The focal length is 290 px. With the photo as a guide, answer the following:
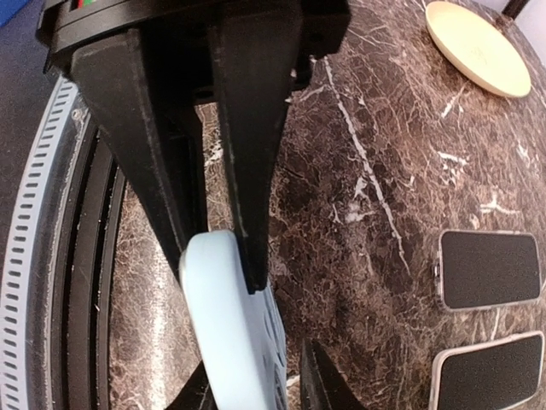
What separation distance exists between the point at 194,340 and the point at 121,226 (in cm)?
10.8

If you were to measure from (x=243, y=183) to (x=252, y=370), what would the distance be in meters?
0.05

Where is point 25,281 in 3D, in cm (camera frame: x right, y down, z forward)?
(-21.4, 6.7, 19.5)

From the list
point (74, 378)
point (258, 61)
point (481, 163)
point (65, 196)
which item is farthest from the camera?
point (481, 163)

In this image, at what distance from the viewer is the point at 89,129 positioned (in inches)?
9.72

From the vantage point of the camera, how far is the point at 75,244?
213mm

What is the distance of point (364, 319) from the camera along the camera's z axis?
207 millimetres

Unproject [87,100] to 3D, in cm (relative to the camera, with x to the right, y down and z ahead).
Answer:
(-4.6, -2.8, 6.4)

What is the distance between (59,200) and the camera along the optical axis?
0.22 m

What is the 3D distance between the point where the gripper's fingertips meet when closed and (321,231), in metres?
0.15

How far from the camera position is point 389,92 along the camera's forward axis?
28.3 cm

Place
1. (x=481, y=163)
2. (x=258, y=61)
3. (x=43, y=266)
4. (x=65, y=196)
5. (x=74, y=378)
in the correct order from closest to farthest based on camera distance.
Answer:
1. (x=258, y=61)
2. (x=74, y=378)
3. (x=43, y=266)
4. (x=65, y=196)
5. (x=481, y=163)

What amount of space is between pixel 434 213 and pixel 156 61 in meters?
0.26

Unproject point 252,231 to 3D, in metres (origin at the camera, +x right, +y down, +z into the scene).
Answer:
(-0.003, 0.007, 0.079)

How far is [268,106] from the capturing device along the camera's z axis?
6.7cm

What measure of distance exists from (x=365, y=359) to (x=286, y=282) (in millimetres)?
89

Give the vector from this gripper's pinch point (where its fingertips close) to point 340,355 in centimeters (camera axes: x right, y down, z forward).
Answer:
(5.7, 6.1, 10.4)

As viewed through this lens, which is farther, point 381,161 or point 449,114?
point 449,114

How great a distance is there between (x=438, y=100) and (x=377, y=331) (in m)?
0.26

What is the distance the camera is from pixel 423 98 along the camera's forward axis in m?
0.28

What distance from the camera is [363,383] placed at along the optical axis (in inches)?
7.47

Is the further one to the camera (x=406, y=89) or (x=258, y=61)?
(x=406, y=89)

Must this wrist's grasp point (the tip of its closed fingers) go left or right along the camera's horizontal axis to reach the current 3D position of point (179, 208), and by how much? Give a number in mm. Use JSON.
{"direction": "left", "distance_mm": 24}

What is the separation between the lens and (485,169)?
260 millimetres

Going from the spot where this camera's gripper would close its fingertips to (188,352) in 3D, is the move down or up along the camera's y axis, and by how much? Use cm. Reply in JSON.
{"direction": "down", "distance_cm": 5.6}

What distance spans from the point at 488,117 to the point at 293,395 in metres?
0.38

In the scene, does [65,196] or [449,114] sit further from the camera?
[449,114]
